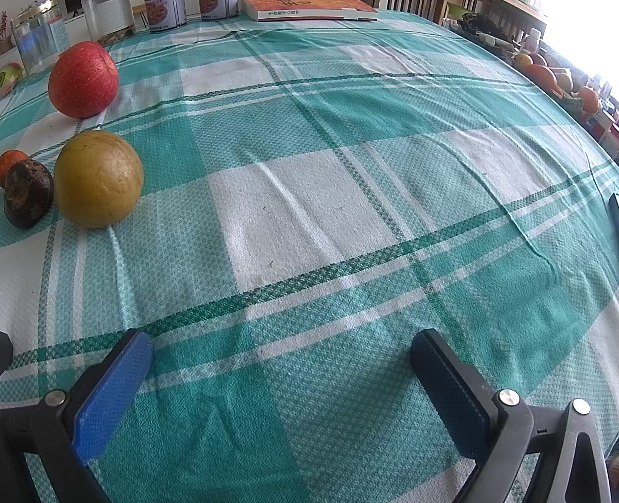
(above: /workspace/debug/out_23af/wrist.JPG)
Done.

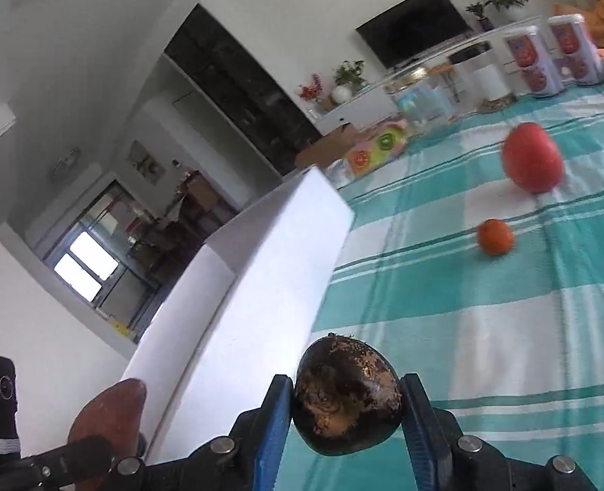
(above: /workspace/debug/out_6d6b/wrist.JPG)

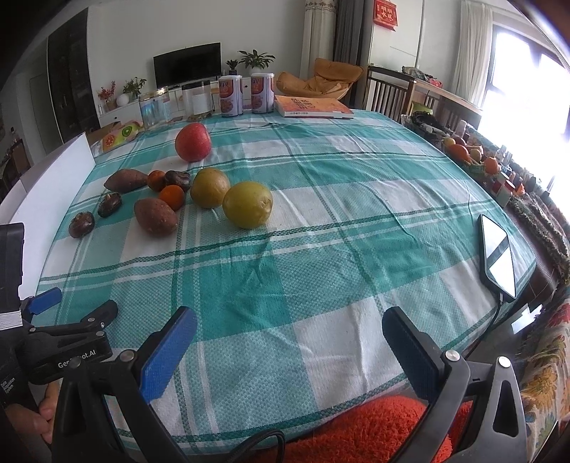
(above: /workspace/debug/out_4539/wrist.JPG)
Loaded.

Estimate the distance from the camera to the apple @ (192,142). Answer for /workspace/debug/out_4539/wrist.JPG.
I'd estimate 30 centimeters.
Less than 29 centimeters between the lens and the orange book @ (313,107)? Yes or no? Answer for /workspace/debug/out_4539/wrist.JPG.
no
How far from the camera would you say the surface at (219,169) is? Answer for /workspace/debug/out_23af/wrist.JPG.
Around 16 centimeters.
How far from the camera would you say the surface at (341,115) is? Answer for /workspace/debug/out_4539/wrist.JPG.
Depth: 52 centimeters.
